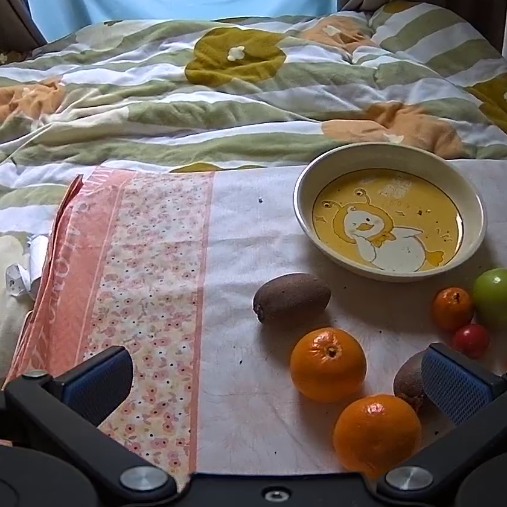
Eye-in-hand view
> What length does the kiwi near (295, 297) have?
Approximately 6.4 centimetres.
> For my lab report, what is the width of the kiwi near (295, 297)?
Approximately 4.2 centimetres.
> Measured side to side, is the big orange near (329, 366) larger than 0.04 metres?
Yes.
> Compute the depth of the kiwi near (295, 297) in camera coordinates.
Approximately 36.7 centimetres.
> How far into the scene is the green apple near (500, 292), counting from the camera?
Approximately 34.9 centimetres.
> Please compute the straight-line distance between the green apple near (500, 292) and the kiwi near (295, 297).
Approximately 17.6 centimetres.
